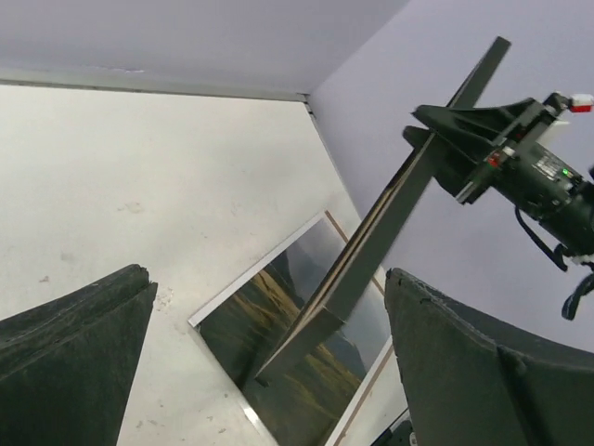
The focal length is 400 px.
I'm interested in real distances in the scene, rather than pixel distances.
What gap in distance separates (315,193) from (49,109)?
0.509 m

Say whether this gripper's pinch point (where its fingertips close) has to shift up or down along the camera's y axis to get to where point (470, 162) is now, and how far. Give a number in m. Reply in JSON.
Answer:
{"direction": "up", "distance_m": 0.078}

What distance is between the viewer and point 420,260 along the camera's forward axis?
2.994 ft

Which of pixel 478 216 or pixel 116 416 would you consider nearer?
pixel 116 416

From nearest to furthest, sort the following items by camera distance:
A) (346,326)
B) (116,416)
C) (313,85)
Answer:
(116,416)
(346,326)
(313,85)

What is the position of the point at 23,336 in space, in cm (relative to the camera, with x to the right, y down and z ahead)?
(-5.5, 2.3, 7.8)

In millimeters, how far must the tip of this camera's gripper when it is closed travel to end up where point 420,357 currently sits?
62

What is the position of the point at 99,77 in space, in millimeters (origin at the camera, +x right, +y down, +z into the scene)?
(-319, -235, 635)

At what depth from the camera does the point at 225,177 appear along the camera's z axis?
2.371ft

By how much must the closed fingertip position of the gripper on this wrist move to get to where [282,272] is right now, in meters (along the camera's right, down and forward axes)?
(-0.014, 0.069, 0.560)

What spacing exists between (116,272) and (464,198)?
36.4cm

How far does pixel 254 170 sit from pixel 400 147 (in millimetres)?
343

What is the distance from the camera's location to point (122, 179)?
0.588 m

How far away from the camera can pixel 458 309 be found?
3.95 inches

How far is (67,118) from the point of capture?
1.870ft

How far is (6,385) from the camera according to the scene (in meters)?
0.068

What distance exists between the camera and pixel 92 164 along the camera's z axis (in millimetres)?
566

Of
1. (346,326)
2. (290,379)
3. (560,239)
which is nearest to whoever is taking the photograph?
(560,239)

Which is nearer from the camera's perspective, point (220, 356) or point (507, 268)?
point (220, 356)

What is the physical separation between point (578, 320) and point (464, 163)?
0.534 meters

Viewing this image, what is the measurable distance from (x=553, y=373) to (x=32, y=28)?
657 millimetres

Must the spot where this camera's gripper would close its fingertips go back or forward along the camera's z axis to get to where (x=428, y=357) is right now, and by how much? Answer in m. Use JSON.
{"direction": "back", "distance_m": 0.045}

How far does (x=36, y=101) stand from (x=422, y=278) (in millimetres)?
803

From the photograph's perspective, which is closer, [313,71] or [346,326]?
[346,326]

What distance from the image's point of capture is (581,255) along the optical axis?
376mm

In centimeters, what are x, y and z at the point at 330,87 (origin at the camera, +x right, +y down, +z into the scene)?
(8.3, -33.3, 100.0)

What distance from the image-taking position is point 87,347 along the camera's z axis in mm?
97
